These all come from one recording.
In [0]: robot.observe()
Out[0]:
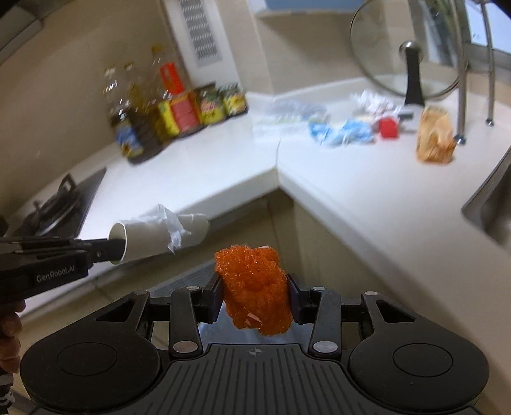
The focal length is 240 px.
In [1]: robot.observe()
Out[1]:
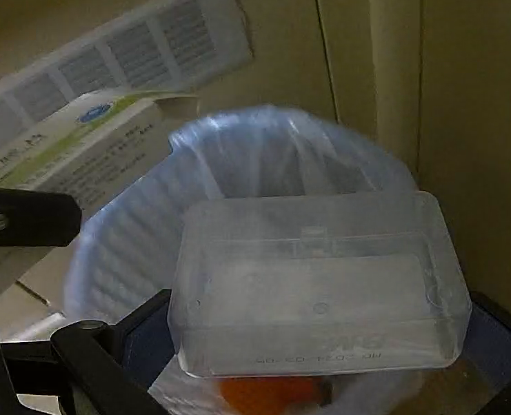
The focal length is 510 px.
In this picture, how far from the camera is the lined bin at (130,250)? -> About 396 mm
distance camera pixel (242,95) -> About 409 mm
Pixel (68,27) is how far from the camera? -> About 304 mm
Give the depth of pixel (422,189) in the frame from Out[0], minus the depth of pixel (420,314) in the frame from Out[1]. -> 115 mm
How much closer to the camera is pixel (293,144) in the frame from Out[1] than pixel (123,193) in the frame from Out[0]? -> 88 mm
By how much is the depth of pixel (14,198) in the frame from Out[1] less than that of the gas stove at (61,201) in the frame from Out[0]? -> 330 mm
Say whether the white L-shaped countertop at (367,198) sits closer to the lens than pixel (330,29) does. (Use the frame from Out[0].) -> Yes
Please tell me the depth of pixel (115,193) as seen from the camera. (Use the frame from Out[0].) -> About 476 mm
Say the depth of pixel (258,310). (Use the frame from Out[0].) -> About 113 mm
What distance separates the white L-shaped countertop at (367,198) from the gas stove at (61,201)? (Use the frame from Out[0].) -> About 690 mm
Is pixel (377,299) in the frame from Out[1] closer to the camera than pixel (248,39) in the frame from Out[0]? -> Yes
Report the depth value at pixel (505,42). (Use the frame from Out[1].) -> About 230 mm
